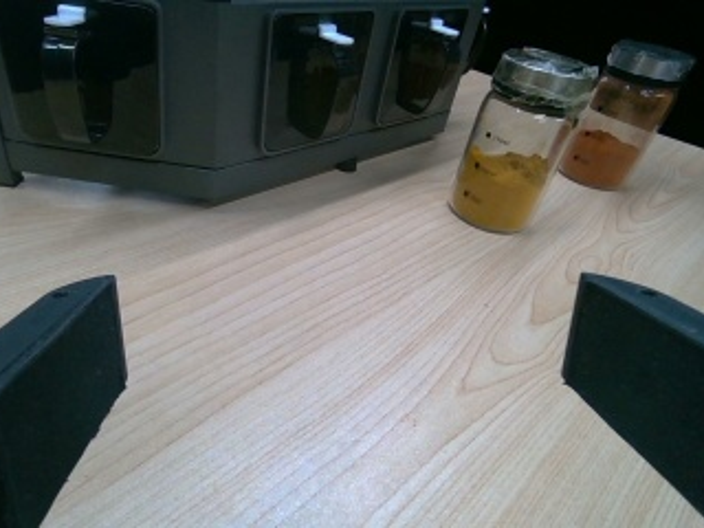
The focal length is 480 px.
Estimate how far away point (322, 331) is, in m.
0.23
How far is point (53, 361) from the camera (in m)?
0.07
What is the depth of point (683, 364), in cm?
7.1
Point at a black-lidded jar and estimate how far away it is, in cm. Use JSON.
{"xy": [623, 117], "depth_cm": 36.6}
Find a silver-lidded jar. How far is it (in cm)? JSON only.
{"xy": [520, 137], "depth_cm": 29.0}
